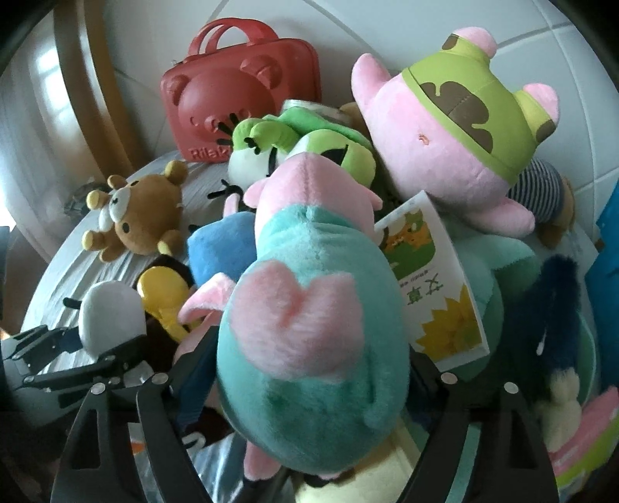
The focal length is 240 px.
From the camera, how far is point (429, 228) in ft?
0.502

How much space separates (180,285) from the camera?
203 millimetres

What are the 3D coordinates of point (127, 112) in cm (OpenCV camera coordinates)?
(-51.4, -44.5, 44.4)

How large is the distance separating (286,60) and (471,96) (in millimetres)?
273

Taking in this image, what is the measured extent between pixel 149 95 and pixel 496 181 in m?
0.760

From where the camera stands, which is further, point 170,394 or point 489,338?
point 489,338

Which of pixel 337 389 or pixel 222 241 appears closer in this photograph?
pixel 337 389

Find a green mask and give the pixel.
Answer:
(506, 87)

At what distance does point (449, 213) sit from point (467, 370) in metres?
0.139

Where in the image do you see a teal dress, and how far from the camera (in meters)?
(309,329), 0.061 meters

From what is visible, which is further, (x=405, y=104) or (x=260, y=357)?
(x=405, y=104)

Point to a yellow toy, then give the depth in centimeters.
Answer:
(162, 290), 18.8 centimeters

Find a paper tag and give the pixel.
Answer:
[430, 279]

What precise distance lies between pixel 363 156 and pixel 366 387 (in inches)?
8.19

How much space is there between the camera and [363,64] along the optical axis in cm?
17.8

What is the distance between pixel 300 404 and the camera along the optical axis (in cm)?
6.1

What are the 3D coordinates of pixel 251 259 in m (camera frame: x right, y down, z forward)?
(-0.040, -0.005, 0.180)

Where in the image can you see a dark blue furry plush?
(549, 309)

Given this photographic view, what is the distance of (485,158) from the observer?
0.399 feet

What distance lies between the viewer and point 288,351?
0.198 ft

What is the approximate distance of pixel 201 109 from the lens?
1.019 ft

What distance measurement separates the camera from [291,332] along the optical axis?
0.202 feet
